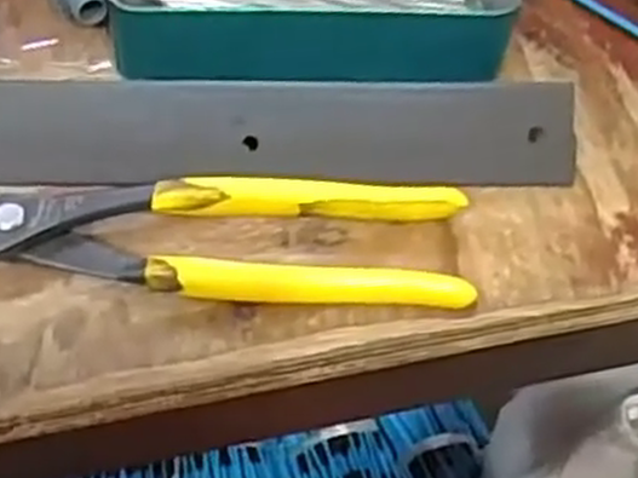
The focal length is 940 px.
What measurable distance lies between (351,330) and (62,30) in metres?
0.18

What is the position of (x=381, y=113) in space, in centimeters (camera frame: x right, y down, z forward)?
(2.2, -4.5, 33.9)

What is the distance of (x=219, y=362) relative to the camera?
29.2 centimetres

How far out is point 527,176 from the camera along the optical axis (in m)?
0.35

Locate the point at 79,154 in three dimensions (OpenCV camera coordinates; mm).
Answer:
(-85, -30, 330)

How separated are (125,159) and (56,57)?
0.07 metres

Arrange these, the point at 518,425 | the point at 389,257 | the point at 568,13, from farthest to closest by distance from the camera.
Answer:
1. the point at 518,425
2. the point at 568,13
3. the point at 389,257

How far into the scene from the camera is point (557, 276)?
32.5cm

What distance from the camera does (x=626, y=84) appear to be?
38.7 centimetres

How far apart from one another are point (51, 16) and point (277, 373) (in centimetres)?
18.9

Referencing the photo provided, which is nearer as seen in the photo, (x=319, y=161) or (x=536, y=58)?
(x=319, y=161)

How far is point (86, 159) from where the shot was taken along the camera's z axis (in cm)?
33.1

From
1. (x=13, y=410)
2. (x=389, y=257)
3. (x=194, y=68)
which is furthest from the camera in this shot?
(x=194, y=68)

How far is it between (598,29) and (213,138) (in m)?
0.18

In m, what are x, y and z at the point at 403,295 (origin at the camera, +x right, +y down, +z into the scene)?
(0.027, 0.018, 0.307)

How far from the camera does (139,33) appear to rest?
0.36 metres

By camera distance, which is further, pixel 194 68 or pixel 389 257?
pixel 194 68

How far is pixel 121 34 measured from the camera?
0.36 m

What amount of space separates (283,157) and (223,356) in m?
0.08

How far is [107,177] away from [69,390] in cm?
8.4

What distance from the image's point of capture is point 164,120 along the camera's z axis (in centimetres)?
33.1

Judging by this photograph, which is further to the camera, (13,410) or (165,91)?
(165,91)

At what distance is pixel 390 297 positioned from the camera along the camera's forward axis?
12.09 inches
